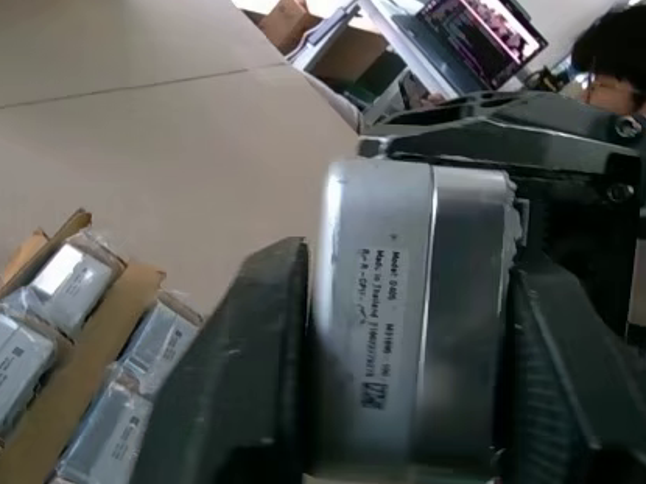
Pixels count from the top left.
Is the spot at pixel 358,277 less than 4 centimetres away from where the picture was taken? Nope
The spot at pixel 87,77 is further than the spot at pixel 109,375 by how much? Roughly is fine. I'd say 17 centimetres.
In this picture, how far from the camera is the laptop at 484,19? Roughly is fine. Roughly 143 centimetres from the viewpoint.
